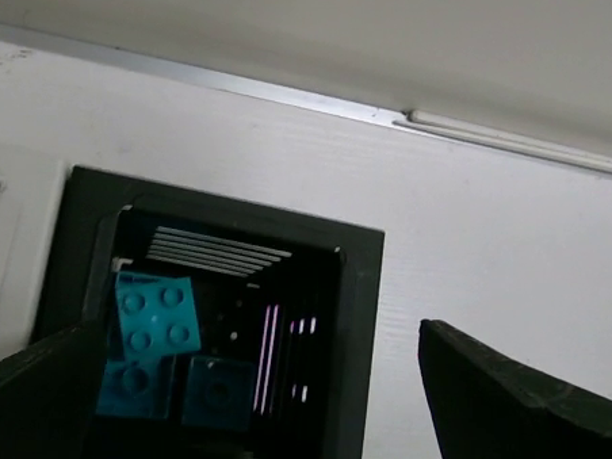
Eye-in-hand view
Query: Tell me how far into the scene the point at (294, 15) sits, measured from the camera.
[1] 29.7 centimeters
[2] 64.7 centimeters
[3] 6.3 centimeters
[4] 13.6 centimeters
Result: [1] 29.7 centimeters
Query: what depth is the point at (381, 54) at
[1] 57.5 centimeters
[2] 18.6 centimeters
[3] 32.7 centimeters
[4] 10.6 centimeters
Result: [3] 32.7 centimeters
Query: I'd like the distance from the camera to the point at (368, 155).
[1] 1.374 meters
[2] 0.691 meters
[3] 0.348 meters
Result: [3] 0.348 meters
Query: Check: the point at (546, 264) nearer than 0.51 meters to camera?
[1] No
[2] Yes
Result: [2] Yes
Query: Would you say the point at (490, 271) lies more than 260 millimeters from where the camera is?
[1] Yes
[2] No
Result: [1] Yes
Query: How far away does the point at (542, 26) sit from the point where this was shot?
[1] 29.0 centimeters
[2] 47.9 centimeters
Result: [1] 29.0 centimeters
